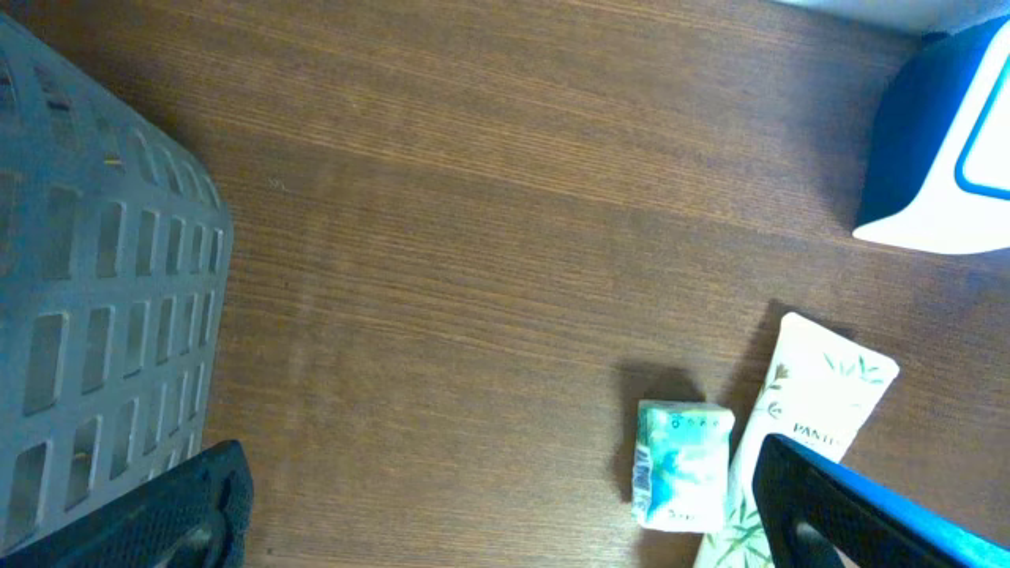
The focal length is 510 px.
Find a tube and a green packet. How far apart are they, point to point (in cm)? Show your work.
Tube: pixel (829, 377), depth ≈ 31.1 cm
Green packet: pixel (682, 444), depth ≈ 29.9 cm
Gap in the image plane ≈ 10.1 cm
Depth gap = 31.1 − 29.9 = 1.2 cm
Distance = √(gap in the image plane² + depth gap²) = √(10.1² + 1.2²) = 10.2 cm
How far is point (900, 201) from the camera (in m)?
0.30
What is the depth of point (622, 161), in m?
0.33
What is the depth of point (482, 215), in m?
0.32
